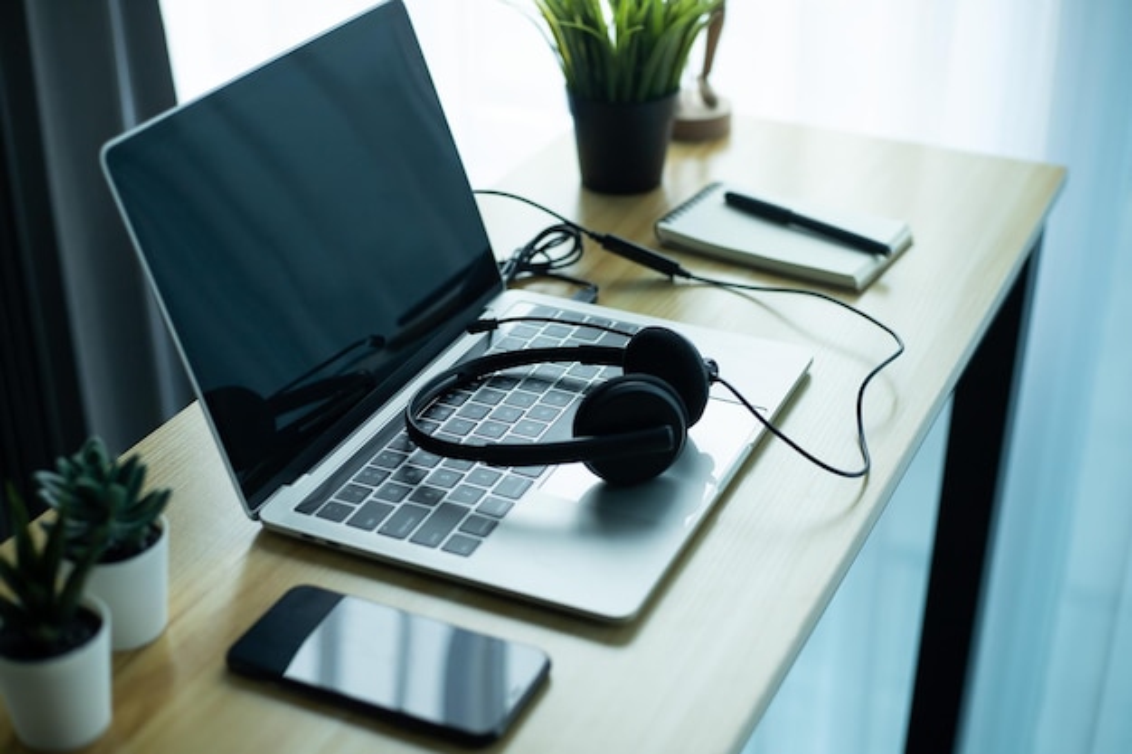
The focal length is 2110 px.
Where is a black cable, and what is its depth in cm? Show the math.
Position in the image: (803, 292)
Edges: (481, 190), (861, 407)
Size in the image = sqrt((861 - 481)^2 + (407 - 190)^2) = 438 px
Physical size: about 29.8 cm
Distance from the camera = focal length * physical size / size in the image = 2110 * 29.8 / 438 = 143.6 cm
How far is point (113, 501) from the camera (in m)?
1.02
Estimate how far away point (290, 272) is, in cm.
121.4
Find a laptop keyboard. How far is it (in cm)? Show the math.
Position in the image: (472, 416)
Edges: (360, 528), (617, 322)
Size in the image = sqrt((617 - 360)^2 + (528 - 322)^2) = 329 px
Physical size: about 18.6 cm
Distance from the camera = focal length * physical size / size in the image = 2110 * 18.6 / 329 = 119.3 cm
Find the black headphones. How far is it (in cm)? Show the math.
Position in the image: (604, 414)
Edges: (405, 425), (706, 396)
Size in the image = sqrt((706 - 405)^2 + (425 - 396)^2) = 302 px
Physical size: about 16.6 cm
Distance from the camera = focal length * physical size / size in the image = 2110 * 16.6 / 302 = 116.0 cm
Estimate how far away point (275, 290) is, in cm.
120.2
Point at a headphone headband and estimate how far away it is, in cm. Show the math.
Position in the image: (528, 451)
Edges: (405, 407), (669, 429)
Size in the image = sqrt((669 - 405)^2 + (429 - 407)^2) = 265 px
Physical size: about 14.6 cm
Distance from the camera = focal length * physical size / size in the image = 2110 * 14.6 / 265 = 116.2 cm
